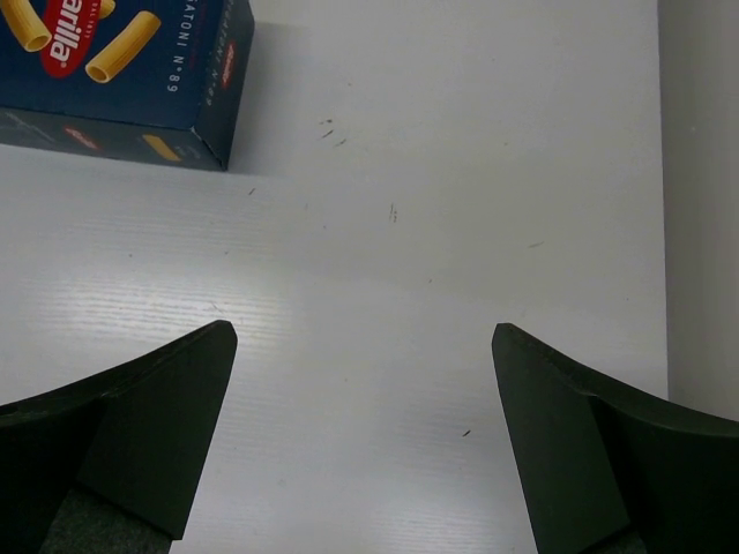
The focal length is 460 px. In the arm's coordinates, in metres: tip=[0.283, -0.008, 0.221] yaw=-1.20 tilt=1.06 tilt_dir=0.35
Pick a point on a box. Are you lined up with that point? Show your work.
Box: at (124, 80)
Where the gripper would land, going straight down: (364, 349)
Gap right in the picture: about -0.163 m
Gap up in the picture: about 0.176 m
Picture right, in the arm's axes = (cos(yaw), sin(yaw)) = (cos(-1.20), sin(-1.20)) = (0.362, -0.932)
Picture up, in the arm's axes = (-sin(yaw), cos(yaw)) = (0.932, 0.362)
Move = gap right * picture right + gap up * picture up = -0.163 * (0.362, -0.932) + 0.176 * (0.932, 0.362) = (0.105, 0.216) m
Target = tip + move = (0.283, -0.008) + (0.105, 0.216) = (0.388, 0.208) m
Distance to move = sqrt(0.105^2 + 0.216^2) = 0.240 m
Lined up (within 0.02 m)? 0.240 >= 0.02, so no
